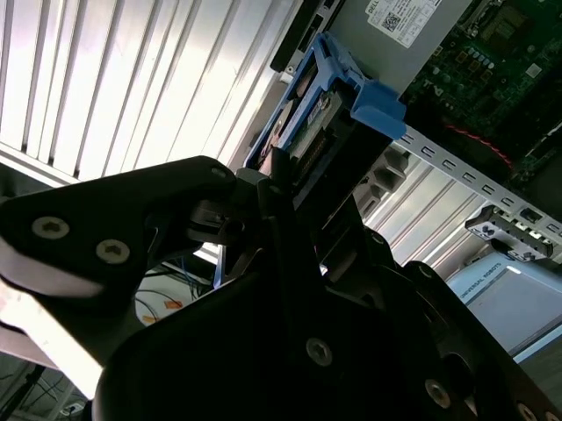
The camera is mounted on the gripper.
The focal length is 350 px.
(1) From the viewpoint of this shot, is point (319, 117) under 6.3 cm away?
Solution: no
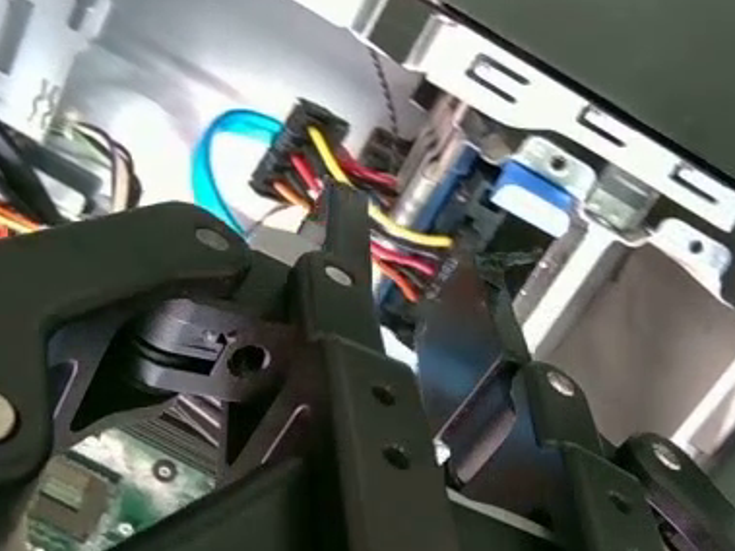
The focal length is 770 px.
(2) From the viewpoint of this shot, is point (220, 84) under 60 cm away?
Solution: yes
